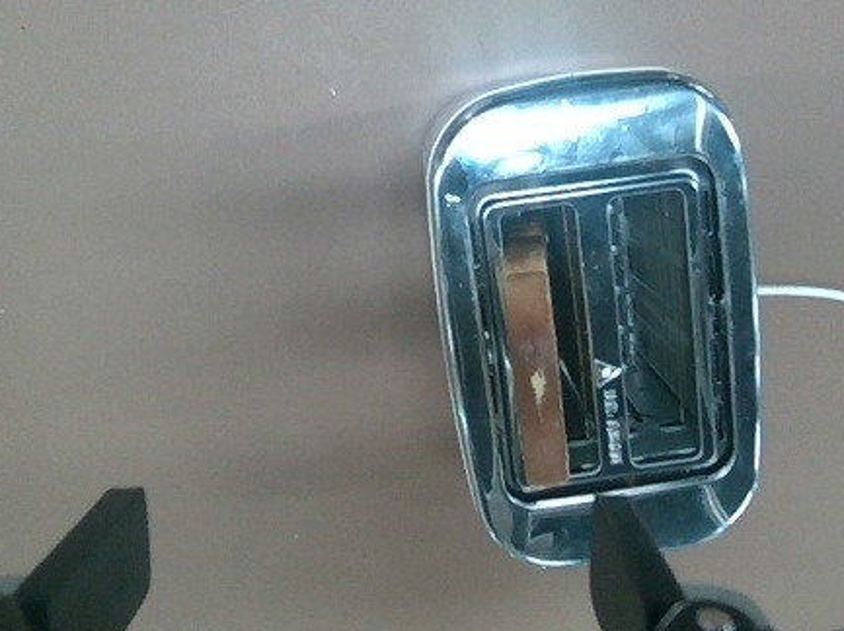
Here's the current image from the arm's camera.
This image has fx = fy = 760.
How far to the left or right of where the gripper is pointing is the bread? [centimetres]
6 cm right
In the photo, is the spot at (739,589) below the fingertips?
yes
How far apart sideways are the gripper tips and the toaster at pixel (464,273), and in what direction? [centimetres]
3 cm right
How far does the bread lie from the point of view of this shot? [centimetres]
around 32 cm
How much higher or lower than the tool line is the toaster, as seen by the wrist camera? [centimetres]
2 cm up
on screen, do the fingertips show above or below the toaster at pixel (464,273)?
below
